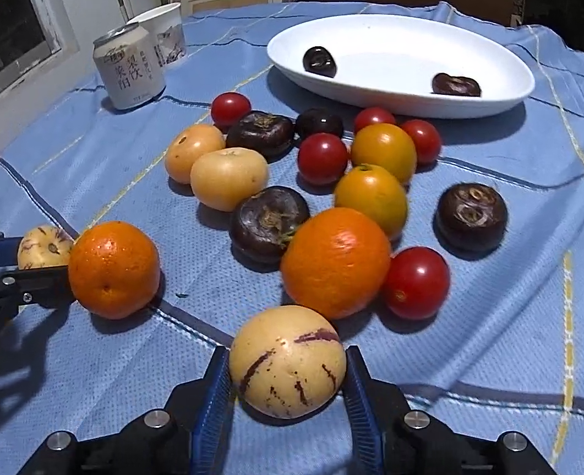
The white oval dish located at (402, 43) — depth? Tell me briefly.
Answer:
Maybe 34.3 cm.
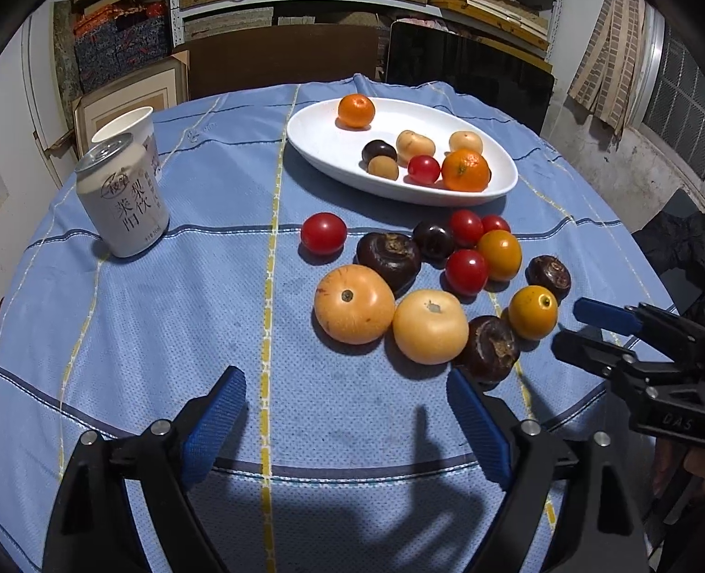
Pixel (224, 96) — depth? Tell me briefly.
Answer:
Maybe 42.7 cm.
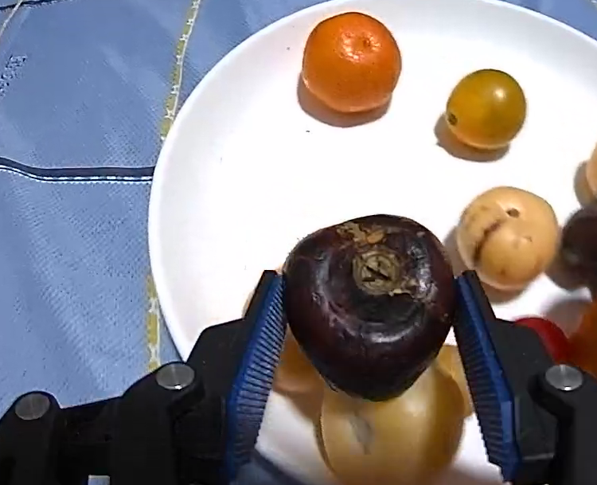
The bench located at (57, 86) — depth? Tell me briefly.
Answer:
Maybe 25.7 cm.
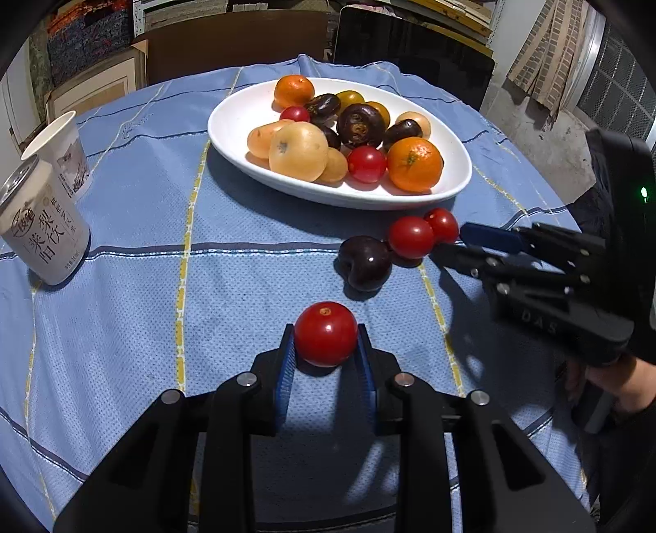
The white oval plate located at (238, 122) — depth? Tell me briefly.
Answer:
Maybe 21.0 cm.
